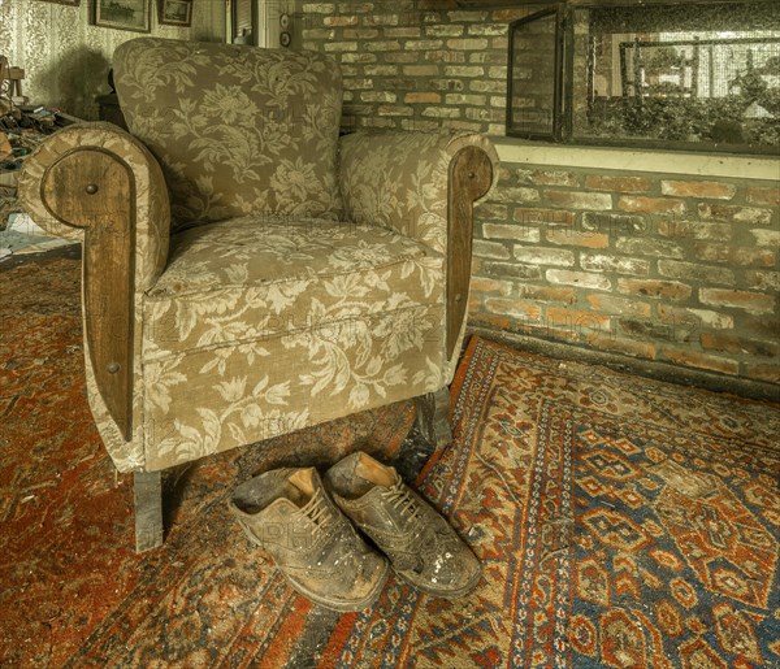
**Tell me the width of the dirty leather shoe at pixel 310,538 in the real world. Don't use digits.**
twelve centimetres

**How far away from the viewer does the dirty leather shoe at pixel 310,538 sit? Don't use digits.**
one hundred twenty-one centimetres

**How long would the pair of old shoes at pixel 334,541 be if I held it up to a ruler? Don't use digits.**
thirty-nine centimetres

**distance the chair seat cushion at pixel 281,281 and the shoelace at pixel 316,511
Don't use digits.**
thirty-six centimetres

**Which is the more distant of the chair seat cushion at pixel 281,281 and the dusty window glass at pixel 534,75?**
the dusty window glass

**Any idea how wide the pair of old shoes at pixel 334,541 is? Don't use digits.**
twenty-three centimetres

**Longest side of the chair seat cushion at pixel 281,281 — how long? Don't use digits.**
forty-eight centimetres

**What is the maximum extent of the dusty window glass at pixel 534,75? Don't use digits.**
thirty-two centimetres

